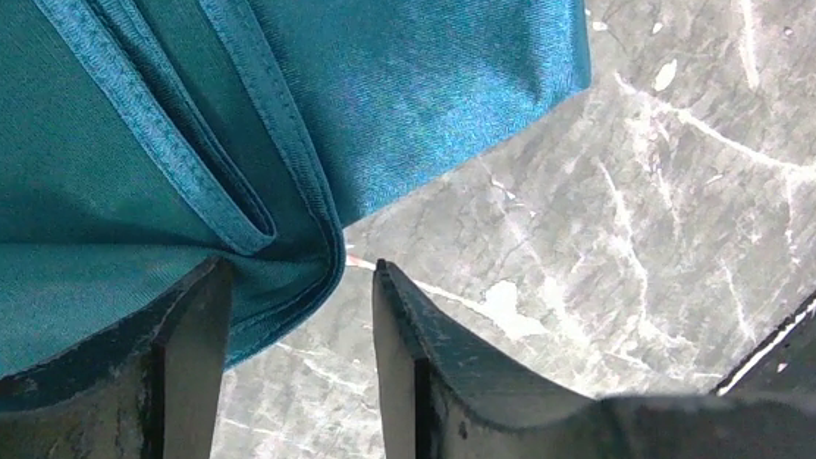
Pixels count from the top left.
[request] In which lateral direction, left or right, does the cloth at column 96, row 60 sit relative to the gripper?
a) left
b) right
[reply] a) left
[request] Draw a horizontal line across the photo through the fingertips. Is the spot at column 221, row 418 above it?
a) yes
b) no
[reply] b) no
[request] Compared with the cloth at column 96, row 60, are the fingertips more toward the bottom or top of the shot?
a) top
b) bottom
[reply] b) bottom
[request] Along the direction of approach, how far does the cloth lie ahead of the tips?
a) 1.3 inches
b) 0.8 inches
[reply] b) 0.8 inches
